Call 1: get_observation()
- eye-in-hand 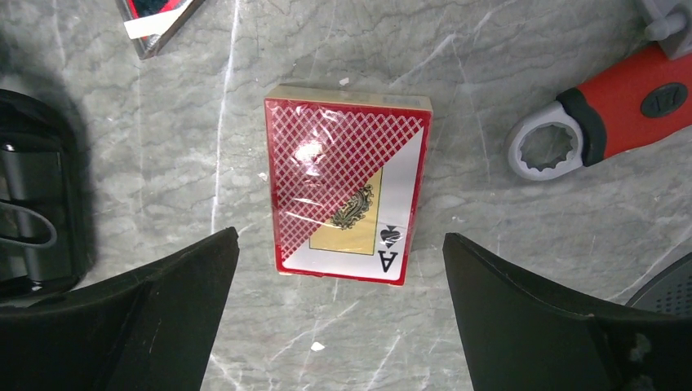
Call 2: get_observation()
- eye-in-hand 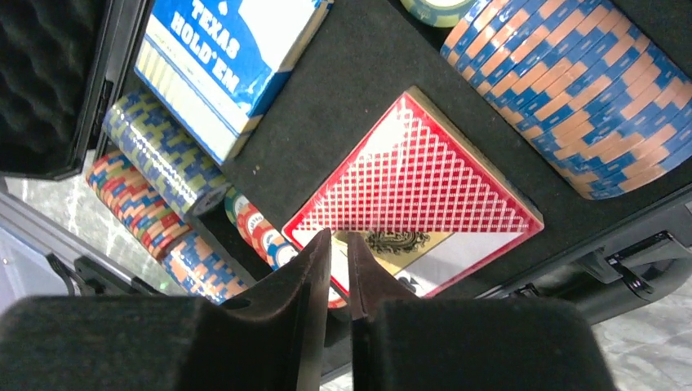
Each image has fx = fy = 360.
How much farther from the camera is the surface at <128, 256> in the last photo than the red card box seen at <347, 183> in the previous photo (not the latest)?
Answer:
8.5 inches
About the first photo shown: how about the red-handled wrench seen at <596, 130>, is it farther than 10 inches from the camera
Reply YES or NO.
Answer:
NO
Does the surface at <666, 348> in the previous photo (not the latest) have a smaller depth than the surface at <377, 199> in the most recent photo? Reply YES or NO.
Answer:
YES
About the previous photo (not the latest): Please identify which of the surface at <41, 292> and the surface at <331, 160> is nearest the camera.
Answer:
the surface at <331, 160>
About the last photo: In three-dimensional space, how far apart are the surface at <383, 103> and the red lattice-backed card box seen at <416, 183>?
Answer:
1.3 inches
